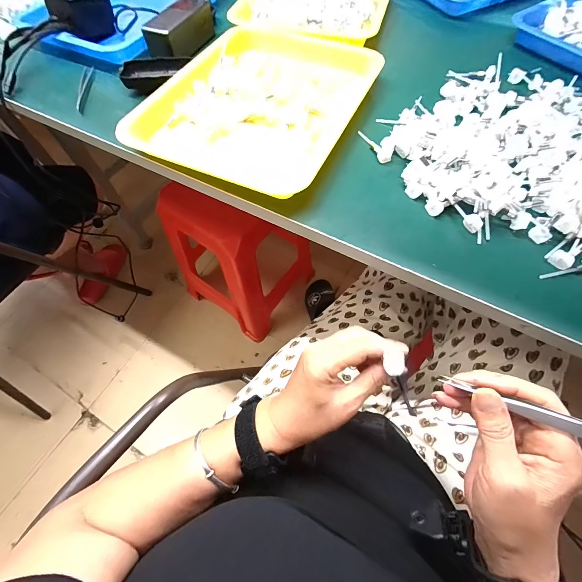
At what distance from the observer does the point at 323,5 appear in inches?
19.91

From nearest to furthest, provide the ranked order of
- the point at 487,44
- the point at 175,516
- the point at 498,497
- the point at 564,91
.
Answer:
1. the point at 498,497
2. the point at 175,516
3. the point at 564,91
4. the point at 487,44

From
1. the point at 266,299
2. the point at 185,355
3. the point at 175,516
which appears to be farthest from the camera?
the point at 185,355

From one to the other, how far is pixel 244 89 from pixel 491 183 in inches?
14.28

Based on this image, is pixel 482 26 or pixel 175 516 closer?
pixel 175 516

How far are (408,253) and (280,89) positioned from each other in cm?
32.1

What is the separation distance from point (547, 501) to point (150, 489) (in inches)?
11.95

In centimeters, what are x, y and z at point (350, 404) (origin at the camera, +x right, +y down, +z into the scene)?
(5.2, 9.8, 25.6)

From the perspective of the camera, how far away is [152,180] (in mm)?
1365

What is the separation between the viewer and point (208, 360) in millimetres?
1037

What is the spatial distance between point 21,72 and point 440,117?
0.64 metres

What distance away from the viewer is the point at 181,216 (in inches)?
28.47

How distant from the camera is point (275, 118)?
16.30 inches

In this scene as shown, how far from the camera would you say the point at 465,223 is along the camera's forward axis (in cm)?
32.5

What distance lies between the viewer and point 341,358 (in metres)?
0.25

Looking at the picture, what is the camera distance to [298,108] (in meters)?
0.42

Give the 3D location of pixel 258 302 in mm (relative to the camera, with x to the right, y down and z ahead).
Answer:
(-95, 35, 881)

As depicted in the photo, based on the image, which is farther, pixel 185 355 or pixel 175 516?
pixel 185 355

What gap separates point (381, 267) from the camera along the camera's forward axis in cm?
31.2

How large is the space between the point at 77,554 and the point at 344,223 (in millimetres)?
370

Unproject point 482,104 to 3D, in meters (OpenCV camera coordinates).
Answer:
(0.260, -0.254, 0.404)

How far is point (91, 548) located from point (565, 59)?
2.770 feet
